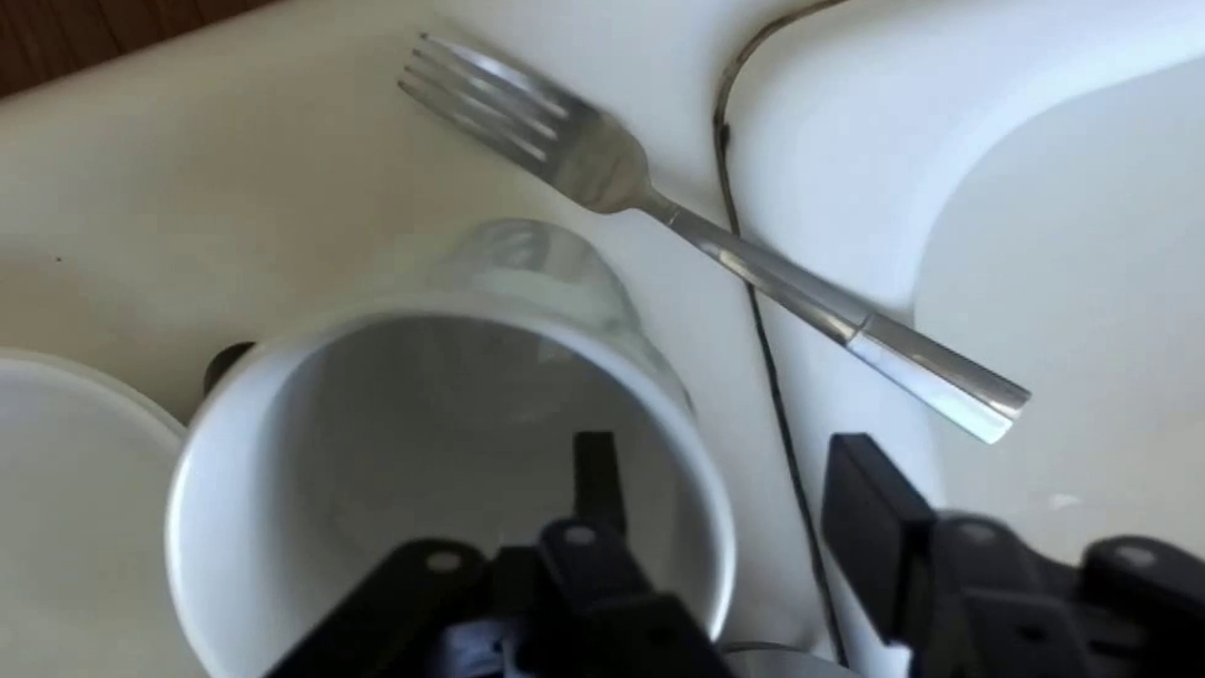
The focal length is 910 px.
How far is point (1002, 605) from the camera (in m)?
0.102
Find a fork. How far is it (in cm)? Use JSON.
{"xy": [517, 111], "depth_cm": 26.2}
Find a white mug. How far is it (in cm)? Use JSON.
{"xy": [384, 429], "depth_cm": 25.6}
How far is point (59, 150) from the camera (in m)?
0.273
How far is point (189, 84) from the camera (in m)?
0.265
